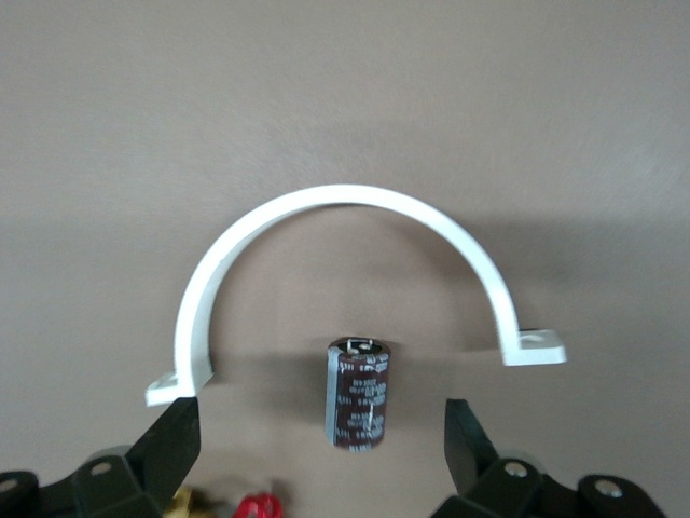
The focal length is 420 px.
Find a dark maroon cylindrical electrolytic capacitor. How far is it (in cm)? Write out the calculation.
Location: (359, 393)
Edge pixels: (353, 451), (359, 338)
Apparent size = sqrt((359 - 353)^2 + (451 - 338)^2) = 113 px
True size: about 5.3 cm
Depth = focal length * true size / apparent size = 420 * 5.3 / 113 = 19.7 cm
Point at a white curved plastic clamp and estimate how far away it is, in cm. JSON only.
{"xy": [345, 194], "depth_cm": 18.4}
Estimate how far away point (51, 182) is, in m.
0.220
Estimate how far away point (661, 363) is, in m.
0.202
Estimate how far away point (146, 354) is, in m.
0.228
